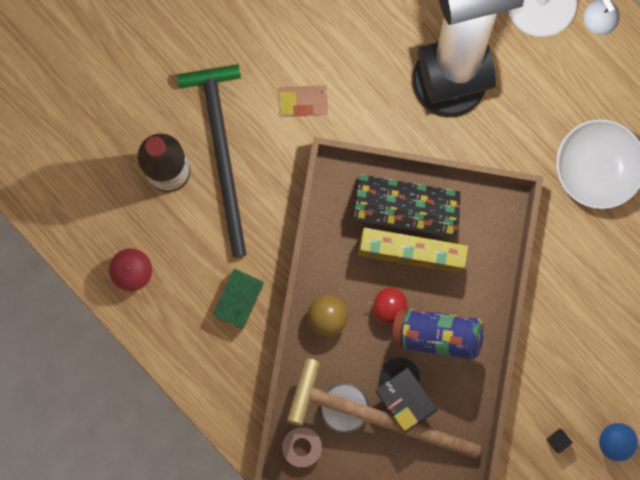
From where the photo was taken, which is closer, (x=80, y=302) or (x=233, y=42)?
(x=233, y=42)

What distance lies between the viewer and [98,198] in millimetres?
2766

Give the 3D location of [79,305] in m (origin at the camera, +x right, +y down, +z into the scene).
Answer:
(-0.544, 0.148, 3.580)

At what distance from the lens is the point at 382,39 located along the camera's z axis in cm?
280.2

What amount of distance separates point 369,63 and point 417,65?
89 mm

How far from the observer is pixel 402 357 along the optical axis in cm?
275.0

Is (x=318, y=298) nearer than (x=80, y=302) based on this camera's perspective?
Yes

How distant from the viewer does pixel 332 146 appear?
2712mm

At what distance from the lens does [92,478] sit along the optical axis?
3.546 metres

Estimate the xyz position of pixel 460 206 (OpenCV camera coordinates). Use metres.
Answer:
(0.246, -0.059, 2.776)

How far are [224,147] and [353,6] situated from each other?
0.343 meters

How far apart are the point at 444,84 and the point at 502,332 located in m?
0.453

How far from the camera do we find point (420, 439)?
8.866 feet

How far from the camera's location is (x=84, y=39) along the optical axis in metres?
2.790

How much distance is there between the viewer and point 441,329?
2.628 m

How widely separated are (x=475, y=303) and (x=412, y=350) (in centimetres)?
16.7
